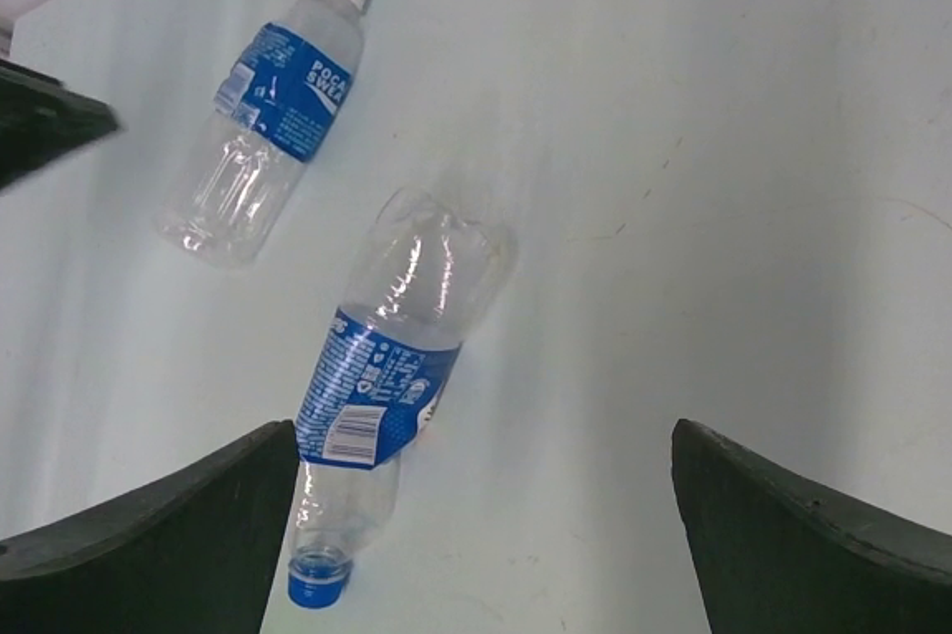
If the camera were level and pointing due south, would the cap near column 317, row 586 be toward the west or east? east
If I rotate the picture 270 degrees clockwise, is the gripper below or above the cap near column 317, row 586? above
